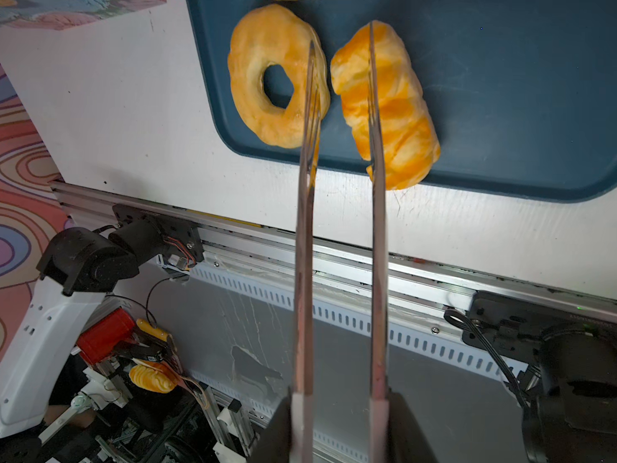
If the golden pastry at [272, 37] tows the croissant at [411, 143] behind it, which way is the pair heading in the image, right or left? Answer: left
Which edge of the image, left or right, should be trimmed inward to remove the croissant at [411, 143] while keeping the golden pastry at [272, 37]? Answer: right
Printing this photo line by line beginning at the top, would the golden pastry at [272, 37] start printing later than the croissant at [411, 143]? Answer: no
